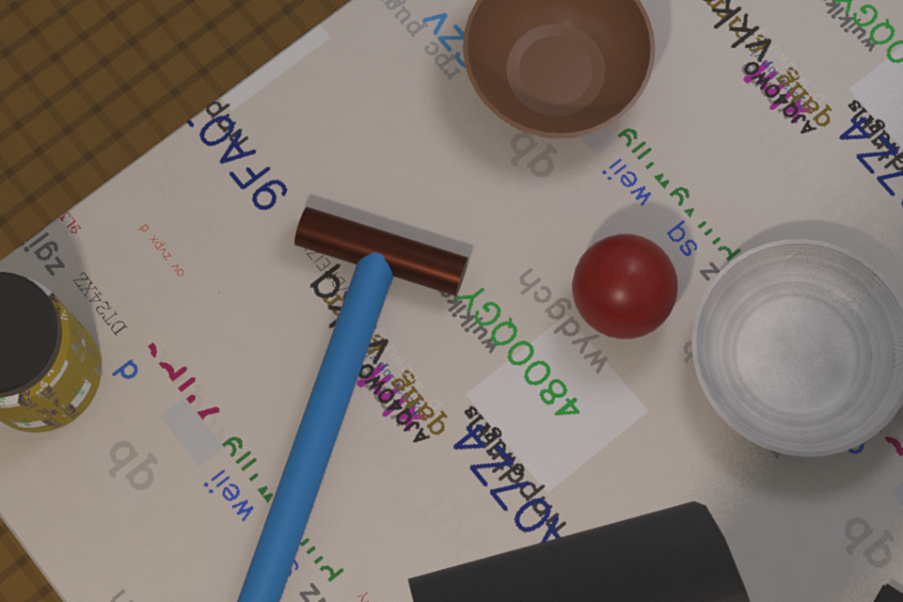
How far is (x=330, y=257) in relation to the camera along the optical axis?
113.6 centimetres

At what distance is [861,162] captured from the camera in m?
1.150

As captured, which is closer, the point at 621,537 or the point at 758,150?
the point at 621,537

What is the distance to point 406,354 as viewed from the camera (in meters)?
1.120

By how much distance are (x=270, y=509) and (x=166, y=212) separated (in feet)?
0.700

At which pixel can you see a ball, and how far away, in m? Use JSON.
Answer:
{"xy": [625, 286], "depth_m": 1.062}

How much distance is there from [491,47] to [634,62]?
95 mm

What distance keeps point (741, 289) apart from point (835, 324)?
6.5cm

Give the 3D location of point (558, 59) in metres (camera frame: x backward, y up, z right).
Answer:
(-1.165, 0.162, 0.072)

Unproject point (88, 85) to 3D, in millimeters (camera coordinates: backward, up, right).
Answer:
(-1928, 240, -403)

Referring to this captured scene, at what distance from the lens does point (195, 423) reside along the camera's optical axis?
111.0cm

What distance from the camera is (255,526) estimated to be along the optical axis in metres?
1.093

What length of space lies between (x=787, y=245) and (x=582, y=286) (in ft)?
0.455

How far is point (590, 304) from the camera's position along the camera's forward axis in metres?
1.075

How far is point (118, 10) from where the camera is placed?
1.950 metres

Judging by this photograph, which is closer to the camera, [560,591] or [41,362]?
[560,591]

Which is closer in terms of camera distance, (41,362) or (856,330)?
(41,362)

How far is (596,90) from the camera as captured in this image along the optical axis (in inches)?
45.62
